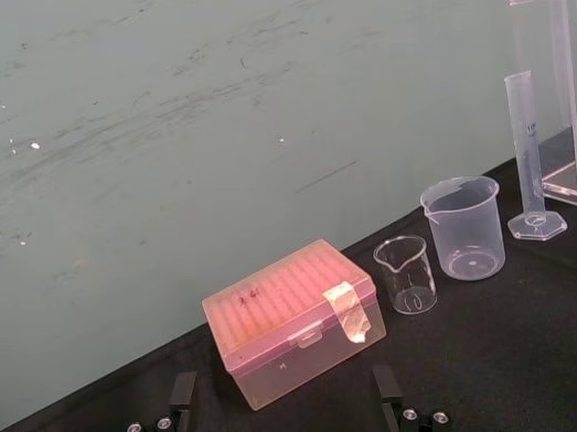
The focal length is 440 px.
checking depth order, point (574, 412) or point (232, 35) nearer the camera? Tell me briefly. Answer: Out of point (574, 412) and point (232, 35), closest to the camera is point (574, 412).
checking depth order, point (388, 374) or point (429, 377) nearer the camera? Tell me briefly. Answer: Out of point (388, 374) and point (429, 377), closest to the camera is point (388, 374).
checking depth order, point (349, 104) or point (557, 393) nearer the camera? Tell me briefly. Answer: Out of point (349, 104) and point (557, 393), closest to the camera is point (557, 393).
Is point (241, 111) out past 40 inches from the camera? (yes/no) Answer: no
